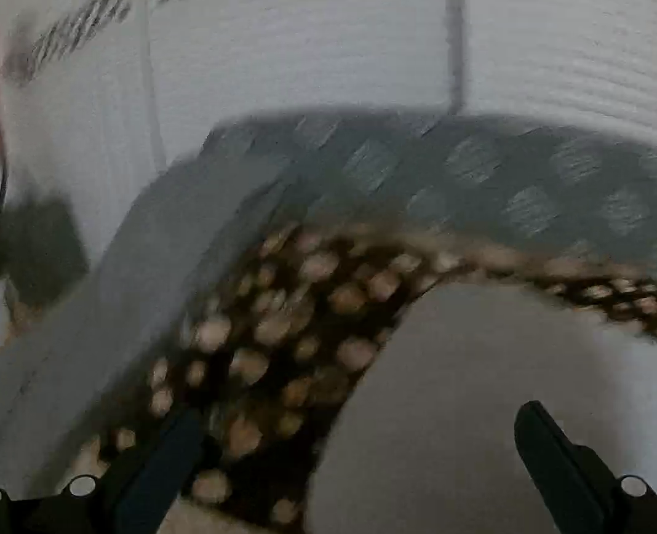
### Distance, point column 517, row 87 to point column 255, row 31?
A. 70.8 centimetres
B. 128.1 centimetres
A.

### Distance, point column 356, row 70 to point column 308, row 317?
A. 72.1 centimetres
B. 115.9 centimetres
A.

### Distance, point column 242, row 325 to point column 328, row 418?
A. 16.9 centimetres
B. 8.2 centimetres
A.

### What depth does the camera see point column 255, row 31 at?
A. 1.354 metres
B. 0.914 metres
B.

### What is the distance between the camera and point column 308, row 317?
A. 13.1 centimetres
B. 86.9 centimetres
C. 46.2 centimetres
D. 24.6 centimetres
C.

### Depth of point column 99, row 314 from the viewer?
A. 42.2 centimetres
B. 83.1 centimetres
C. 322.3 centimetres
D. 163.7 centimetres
A.

